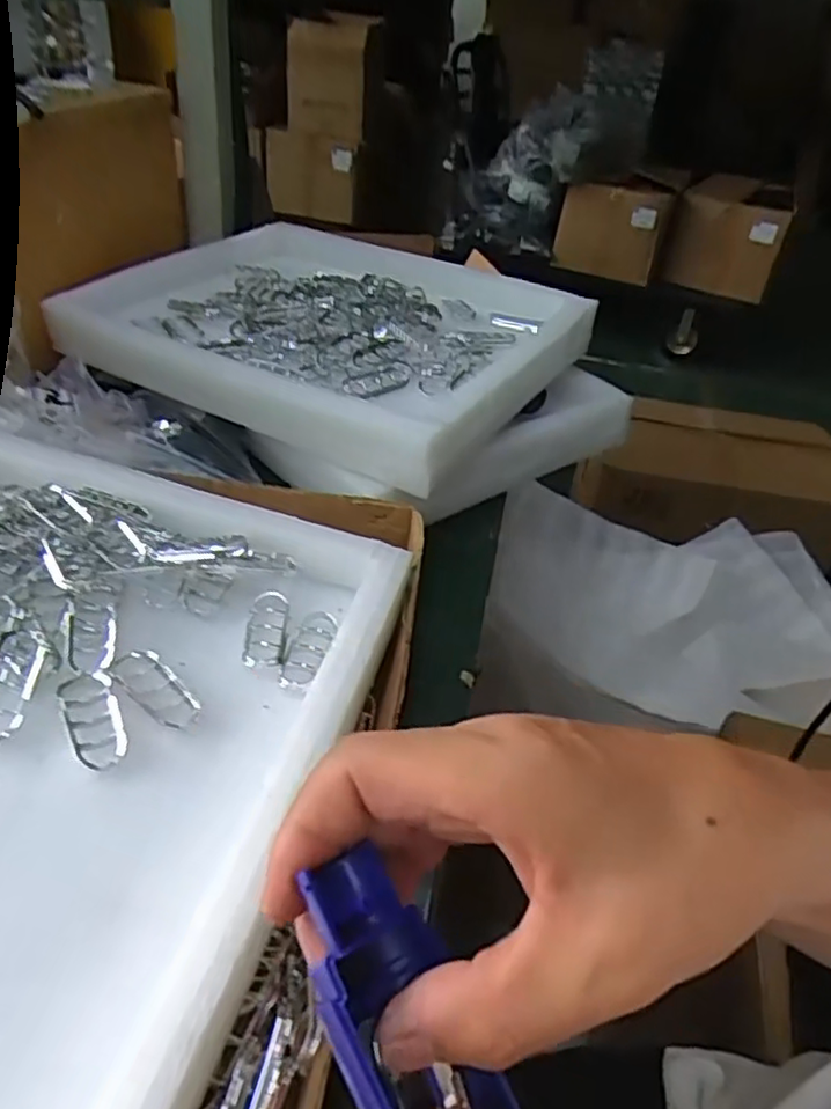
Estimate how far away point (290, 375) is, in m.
0.577
